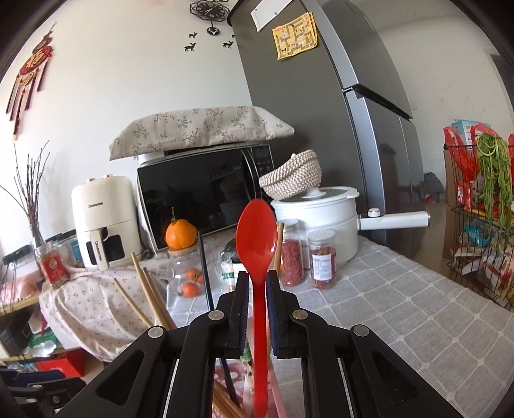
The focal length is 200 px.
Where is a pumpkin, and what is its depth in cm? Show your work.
Pixel: (181, 234)
Edges: (174, 250), (186, 220)
Span in the image = √((186 - 174)² + (250 - 220)²) = 32 px
True span ≈ 7.6 cm
Depth = focal length × true span / span in the image = 200 × 7.6 / 32 = 47.5 cm
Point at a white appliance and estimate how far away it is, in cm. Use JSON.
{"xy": [104, 204], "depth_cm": 45.2}
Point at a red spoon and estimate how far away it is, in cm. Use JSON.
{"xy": [256, 234], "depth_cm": 13.1}
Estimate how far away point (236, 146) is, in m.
0.60
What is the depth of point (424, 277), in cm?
30.2
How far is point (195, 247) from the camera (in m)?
0.47
